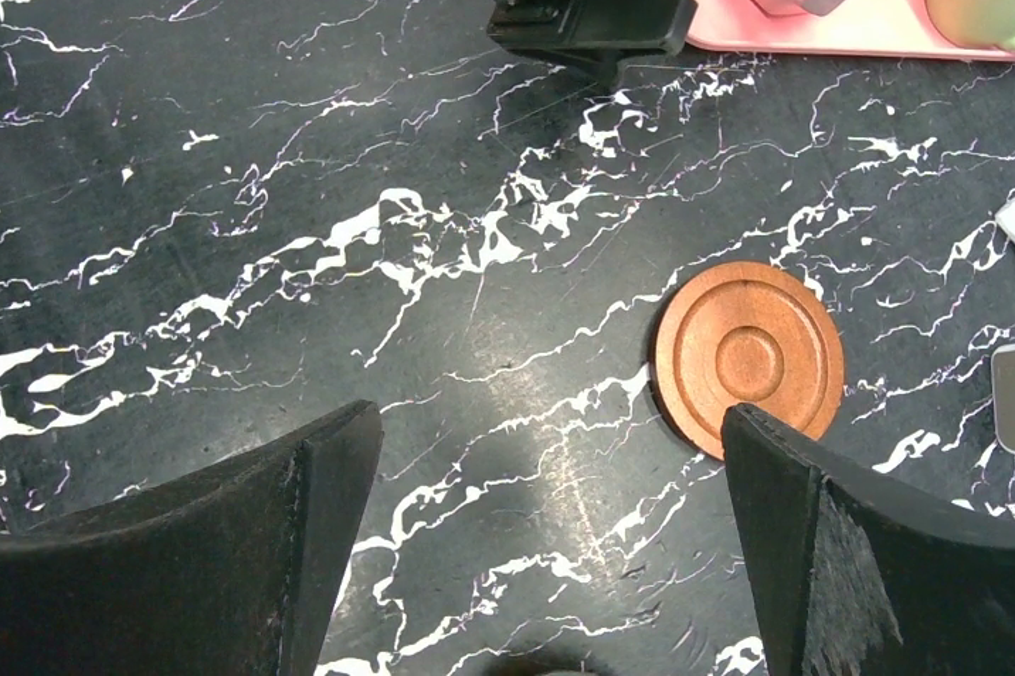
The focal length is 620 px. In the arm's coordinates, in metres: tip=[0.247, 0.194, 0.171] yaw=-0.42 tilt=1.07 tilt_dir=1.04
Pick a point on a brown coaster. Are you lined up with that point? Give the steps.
Brown coaster: pixel (747, 349)
Spot straight below the gripper: (495, 437)
Gap right in the image ≈ 0.133 m
Gap up in the image ≈ 0.047 m
Image right, in the arm's axes = (cos(yaw), sin(yaw)) = (cos(-0.42), sin(-0.42)) = (0.913, -0.408)
Image up, in the arm's axes = (-sin(yaw), cos(yaw)) = (0.408, 0.913)
Move = gap right × image right + gap up × image up = 0.133 × (0.913, -0.408) + 0.047 × (0.408, 0.913) = (0.141, -0.011) m
New position = tip + move = (0.247, 0.194) + (0.141, -0.011) = (0.388, 0.183) m
Distance to move = √(0.141² + (-0.011)²) = 0.141 m
Lined up (within 0.02 m)? 0.141 ≥ 0.02, so no
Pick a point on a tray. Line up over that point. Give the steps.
Tray: pixel (881, 27)
Spot straight below the gripper: (495, 437)
Gap right in the image ≈ 0.236 m
Gap up in the image ≈ 0.256 m
Image right, in the arm's axes = (cos(yaw), sin(yaw)) = (cos(-0.42), sin(-0.42)) = (0.913, -0.408)
Image up, in the arm's axes = (-sin(yaw), cos(yaw)) = (0.408, 0.913)
Move = gap right × image right + gap up × image up = 0.236 × (0.913, -0.408) + 0.256 × (0.408, 0.913) = (0.320, 0.137) m
New position = tip + move = (0.247, 0.194) + (0.320, 0.137) = (0.567, 0.331) m
Distance to move = √(0.320² + 0.137²) = 0.348 m
Lined up to begin with (within 0.02 m)? 0.348 ≥ 0.02, so no
